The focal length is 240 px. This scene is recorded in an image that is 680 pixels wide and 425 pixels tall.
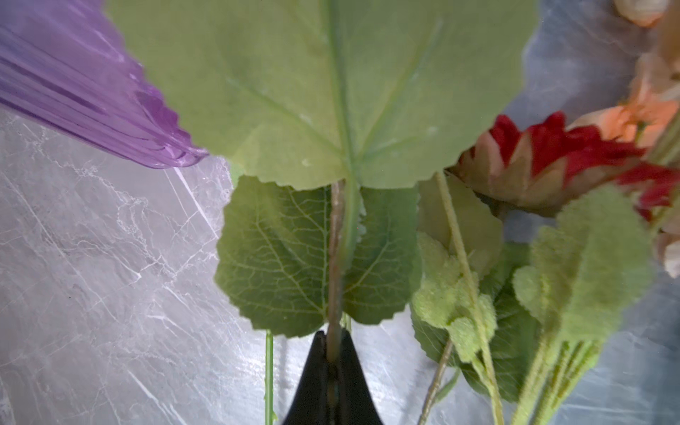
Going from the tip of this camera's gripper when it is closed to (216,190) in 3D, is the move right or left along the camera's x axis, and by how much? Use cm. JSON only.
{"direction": "left", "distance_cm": 8.9}

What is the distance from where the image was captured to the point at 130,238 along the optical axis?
0.611 ft

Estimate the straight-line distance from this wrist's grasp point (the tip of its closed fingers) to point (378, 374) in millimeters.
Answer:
93

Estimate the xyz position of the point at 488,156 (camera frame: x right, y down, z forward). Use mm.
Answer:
(75, -23, 115)

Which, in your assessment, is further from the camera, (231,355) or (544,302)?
(231,355)

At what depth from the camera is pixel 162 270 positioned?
18.3cm

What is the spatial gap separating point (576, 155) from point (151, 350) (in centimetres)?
27.4

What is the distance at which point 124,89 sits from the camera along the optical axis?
0.349ft

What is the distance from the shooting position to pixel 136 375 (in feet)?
0.594

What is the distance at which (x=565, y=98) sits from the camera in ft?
0.517

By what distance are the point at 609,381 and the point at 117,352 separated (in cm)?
34.0

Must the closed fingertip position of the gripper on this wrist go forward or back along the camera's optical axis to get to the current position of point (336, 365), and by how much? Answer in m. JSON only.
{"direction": "back", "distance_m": 0.019}

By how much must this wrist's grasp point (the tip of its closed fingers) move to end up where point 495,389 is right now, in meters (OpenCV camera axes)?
(0.086, 0.039, 0.031)

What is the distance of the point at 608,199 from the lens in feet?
0.290

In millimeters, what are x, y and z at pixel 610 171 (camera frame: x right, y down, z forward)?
(103, -12, 88)

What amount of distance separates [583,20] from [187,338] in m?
0.349

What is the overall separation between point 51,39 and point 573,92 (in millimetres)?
269

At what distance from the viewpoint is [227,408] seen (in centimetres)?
17.3

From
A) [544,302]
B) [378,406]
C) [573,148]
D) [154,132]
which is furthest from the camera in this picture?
[378,406]

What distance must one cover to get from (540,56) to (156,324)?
0.329 meters

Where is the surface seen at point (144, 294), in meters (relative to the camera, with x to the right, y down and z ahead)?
(-0.145, 0.063, 0.183)

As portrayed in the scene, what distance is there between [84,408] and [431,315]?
10.55 inches

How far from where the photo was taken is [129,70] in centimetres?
10.2

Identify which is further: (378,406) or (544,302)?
(378,406)

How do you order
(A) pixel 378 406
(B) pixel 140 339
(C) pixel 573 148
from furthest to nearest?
1. (B) pixel 140 339
2. (A) pixel 378 406
3. (C) pixel 573 148

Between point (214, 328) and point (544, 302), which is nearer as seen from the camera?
point (544, 302)

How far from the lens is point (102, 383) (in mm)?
184
